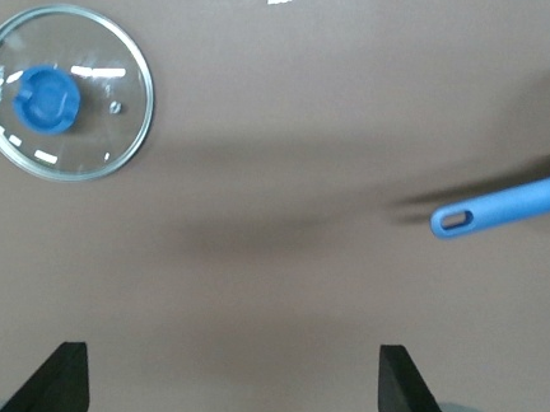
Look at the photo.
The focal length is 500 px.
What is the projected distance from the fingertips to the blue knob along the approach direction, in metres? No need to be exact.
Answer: 0.29m
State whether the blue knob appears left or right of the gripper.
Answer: left
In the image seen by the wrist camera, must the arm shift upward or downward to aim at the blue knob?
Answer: up
